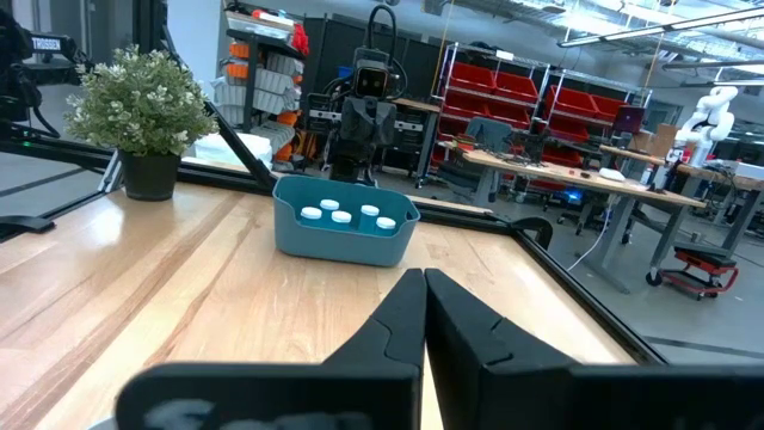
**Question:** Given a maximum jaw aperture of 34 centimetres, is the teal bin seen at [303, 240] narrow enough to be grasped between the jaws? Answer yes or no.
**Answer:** Yes.

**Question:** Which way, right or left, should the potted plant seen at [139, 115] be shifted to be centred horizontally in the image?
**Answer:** right

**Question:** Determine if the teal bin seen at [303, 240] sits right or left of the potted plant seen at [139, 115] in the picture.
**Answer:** right

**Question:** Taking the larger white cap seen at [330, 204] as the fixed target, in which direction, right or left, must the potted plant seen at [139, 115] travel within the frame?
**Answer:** right

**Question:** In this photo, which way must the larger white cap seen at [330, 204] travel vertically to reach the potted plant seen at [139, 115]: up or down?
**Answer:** up

